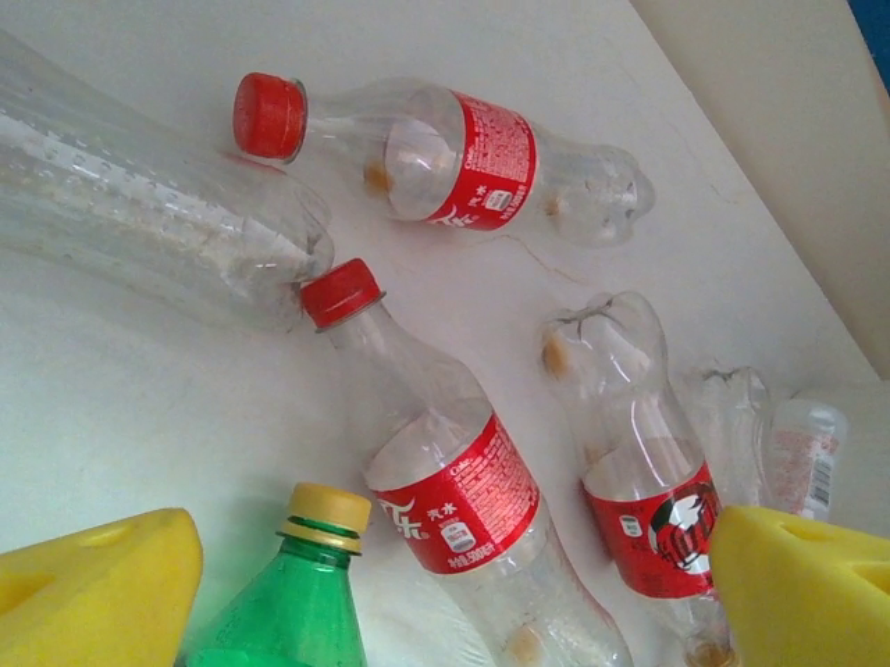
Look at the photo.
Going from the bottom of the image toward the top, which do you get to later: the green bottle at [294, 612] or the red-labelled bottle at [452, 487]?
Answer:
The red-labelled bottle
Suppose the planner mirrors the frame horizontally. Which side, right or left, holds the green bottle at [294, 612]?
Answer:
Right
Scanning the image column by column from right to left, which do you reach first, the green bottle at [294, 612] or the red-labelled bottle at [452, 487]?
Answer:
The red-labelled bottle
